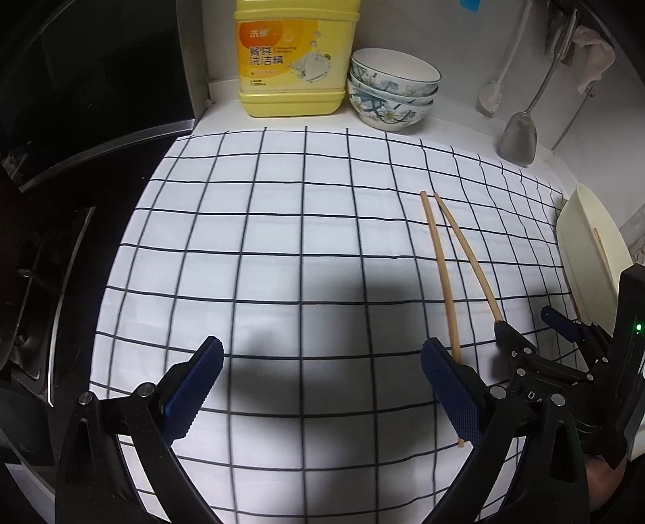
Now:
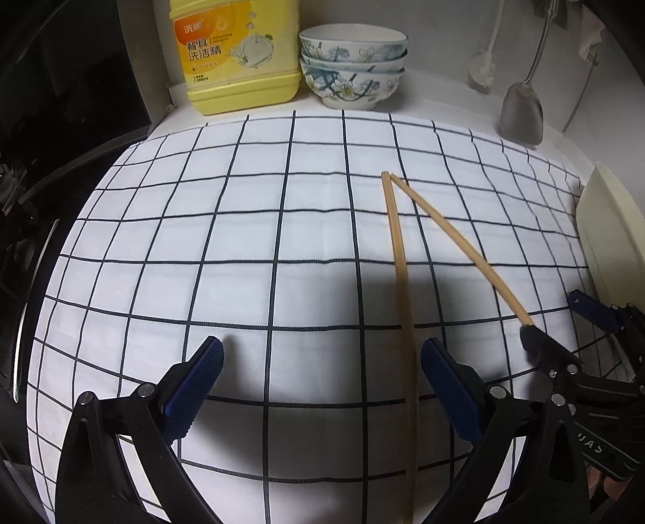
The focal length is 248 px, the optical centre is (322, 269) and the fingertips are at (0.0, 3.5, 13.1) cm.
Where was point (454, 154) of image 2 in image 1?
[467, 177]
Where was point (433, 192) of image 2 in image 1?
[453, 207]
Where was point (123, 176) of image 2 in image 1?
[184, 169]
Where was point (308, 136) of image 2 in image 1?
[361, 154]
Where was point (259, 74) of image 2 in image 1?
[313, 88]
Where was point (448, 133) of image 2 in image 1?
[463, 158]
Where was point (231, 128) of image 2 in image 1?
[292, 137]
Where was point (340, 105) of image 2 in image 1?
[379, 125]
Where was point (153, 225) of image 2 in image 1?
[236, 220]
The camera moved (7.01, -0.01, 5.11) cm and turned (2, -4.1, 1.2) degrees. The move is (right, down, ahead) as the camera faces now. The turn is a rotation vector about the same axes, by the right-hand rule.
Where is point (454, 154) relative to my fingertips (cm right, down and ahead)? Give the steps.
Match in image 1: (467, 177)
Lens distortion: too large to triangulate
Depth ≈ 19.8 cm
Right of the camera ≈ 12.9 cm
Down from the camera ≈ -11.2 cm
From the fingertips = (right, down, depth) − fingertips = (12.9, -11.2, 19.8) − (0.0, 3.5, 13.1) = (12.9, -14.7, 6.7) cm
Between the fingers? no
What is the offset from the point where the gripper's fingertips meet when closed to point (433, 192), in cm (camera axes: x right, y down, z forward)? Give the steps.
Match in image 1: (453, 207)
Lens distortion: too large to triangulate
Depth ≈ 17.5 cm
Right of the camera ≈ 8.7 cm
Down from the camera ≈ -6.1 cm
From the fingertips = (right, down, depth) − fingertips = (8.7, -6.1, 17.5) − (0.0, 3.5, 13.1) = (8.7, -9.6, 4.4) cm
Between the fingers? no
